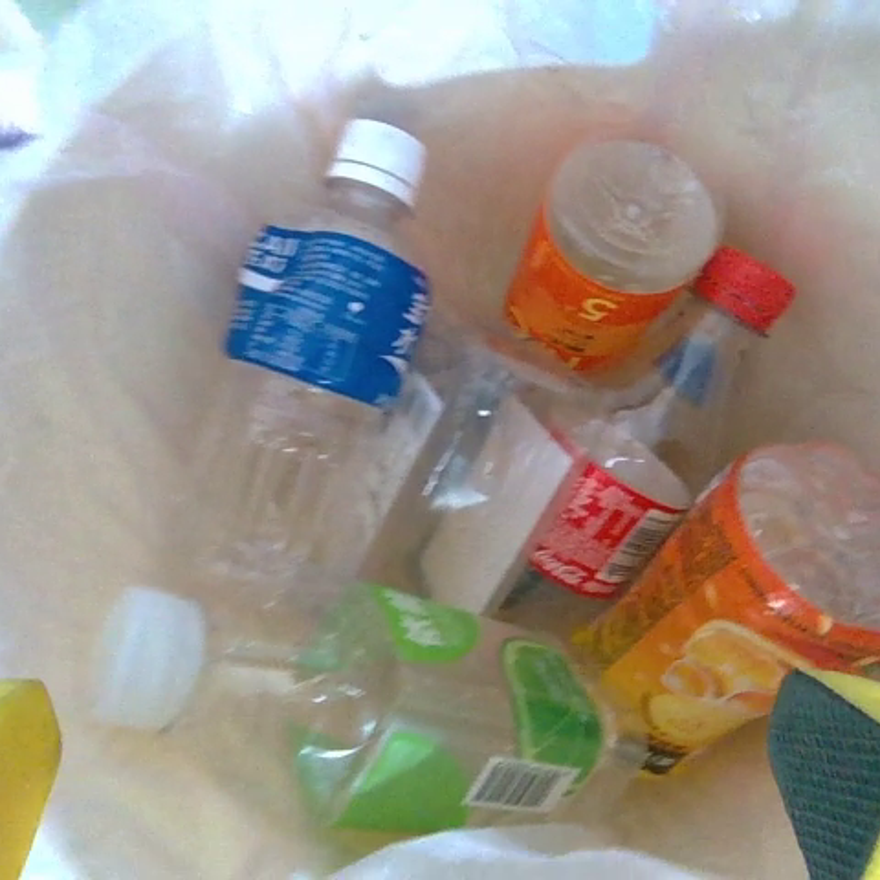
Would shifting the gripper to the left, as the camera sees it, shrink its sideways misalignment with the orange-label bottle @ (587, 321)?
no

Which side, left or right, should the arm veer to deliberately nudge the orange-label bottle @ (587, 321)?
right

